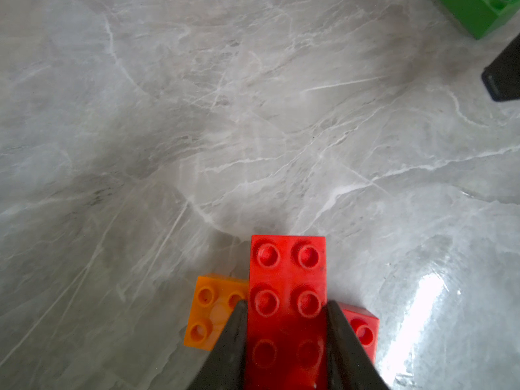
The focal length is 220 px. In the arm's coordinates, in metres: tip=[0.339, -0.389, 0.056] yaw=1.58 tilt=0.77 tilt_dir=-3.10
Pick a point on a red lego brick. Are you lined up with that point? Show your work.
Red lego brick: at (285, 362)
Spot straight below the gripper: (285, 314)
Gap right in the image ~ 0.000 m
Gap up in the image ~ -0.013 m
Image right, in the arm's axes = (cos(yaw), sin(yaw)) = (cos(1.58), sin(1.58)) = (-0.009, 1.000)
Image up, in the arm's axes = (-sin(yaw), cos(yaw)) = (-1.000, -0.009)
Move = gap right * image right + gap up * image up = 0.000 * (-0.009, 1.000) + (-0.013) * (-1.000, -0.009) = (0.013, 0.000) m
New position = tip + move = (0.339, -0.389) + (0.013, 0.000) = (0.352, -0.389) m
Length of the move = sqrt(0.013**2 + 0.000**2) = 0.013 m
Lined up (within 0.02 m)? 0.013 < 0.02, so yes
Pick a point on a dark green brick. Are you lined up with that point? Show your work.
Dark green brick: at (483, 10)
Spot straight below the gripper: (285, 314)
Gap right in the image ~ 0.146 m
Gap up in the image ~ 0.186 m
Image right, in the arm's axes = (cos(yaw), sin(yaw)) = (cos(1.58), sin(1.58)) = (-0.009, 1.000)
Image up, in the arm's axes = (-sin(yaw), cos(yaw)) = (-1.000, -0.009)
Move = gap right * image right + gap up * image up = 0.146 * (-0.009, 1.000) + 0.186 * (-1.000, -0.009) = (-0.187, 0.144) m
New position = tip + move = (0.339, -0.389) + (-0.187, 0.144) = (0.152, -0.245) m
Length of the move = sqrt((-0.187)**2 + 0.144**2) = 0.236 m
Lined up (within 0.02 m)? 0.236 >= 0.02, so no
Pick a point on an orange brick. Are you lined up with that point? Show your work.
Orange brick: at (219, 292)
Spot straight below the gripper: (285, 314)
Gap right in the image ~ -0.037 m
Gap up in the image ~ 0.005 m
Image right, in the arm's axes = (cos(yaw), sin(yaw)) = (cos(1.58), sin(1.58)) = (-0.009, 1.000)
Image up, in the arm's axes = (-sin(yaw), cos(yaw)) = (-1.000, -0.009)
Move = gap right * image right + gap up * image up = -0.037 * (-0.009, 1.000) + 0.005 * (-1.000, -0.009) = (-0.005, -0.037) m
New position = tip + move = (0.339, -0.389) + (-0.005, -0.037) = (0.334, -0.426) m
Length of the move = sqrt((-0.005)**2 + (-0.037)**2) = 0.037 m
Lined up (within 0.02 m)? 0.037 >= 0.02, so no
